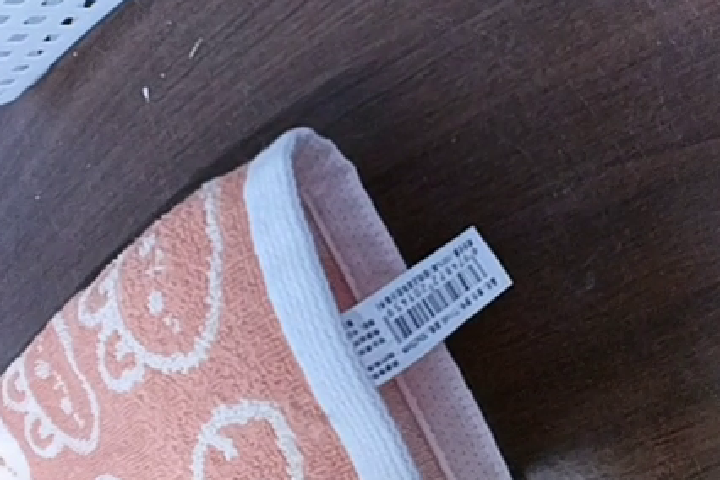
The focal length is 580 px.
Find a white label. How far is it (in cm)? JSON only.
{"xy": [414, 313], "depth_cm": 11.2}
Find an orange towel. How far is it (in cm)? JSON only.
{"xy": [190, 460], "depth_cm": 13.0}
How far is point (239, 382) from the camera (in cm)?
11.9
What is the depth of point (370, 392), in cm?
10.1
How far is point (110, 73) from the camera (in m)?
0.172
